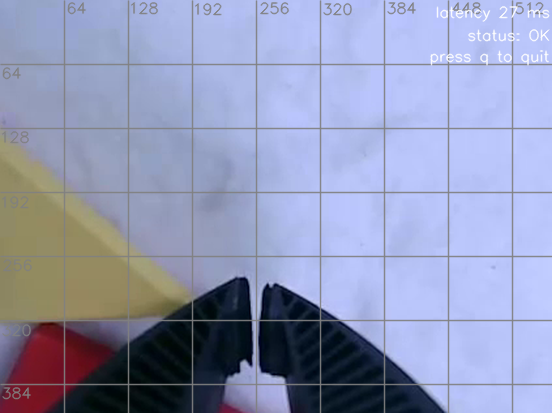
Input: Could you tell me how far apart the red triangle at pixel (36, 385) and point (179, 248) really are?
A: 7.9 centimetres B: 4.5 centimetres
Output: B
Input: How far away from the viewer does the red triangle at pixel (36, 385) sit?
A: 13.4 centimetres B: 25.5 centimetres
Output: A
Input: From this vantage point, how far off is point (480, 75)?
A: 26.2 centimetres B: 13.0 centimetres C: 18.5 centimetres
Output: B
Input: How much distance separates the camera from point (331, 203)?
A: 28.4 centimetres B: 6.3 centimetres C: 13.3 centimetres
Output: C
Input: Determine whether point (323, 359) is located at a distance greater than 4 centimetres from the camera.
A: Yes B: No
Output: A
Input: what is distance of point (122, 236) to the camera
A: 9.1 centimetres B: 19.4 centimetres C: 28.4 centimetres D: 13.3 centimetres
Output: D
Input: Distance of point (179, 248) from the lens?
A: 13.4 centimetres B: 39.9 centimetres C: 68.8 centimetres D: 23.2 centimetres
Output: A
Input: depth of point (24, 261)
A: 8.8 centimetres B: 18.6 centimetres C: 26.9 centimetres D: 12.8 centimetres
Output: D
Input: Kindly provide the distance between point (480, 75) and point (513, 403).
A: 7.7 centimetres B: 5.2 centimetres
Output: A
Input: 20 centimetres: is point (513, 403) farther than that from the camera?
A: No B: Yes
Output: A
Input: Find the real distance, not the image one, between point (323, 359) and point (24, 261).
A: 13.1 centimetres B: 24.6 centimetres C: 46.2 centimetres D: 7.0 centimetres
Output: D
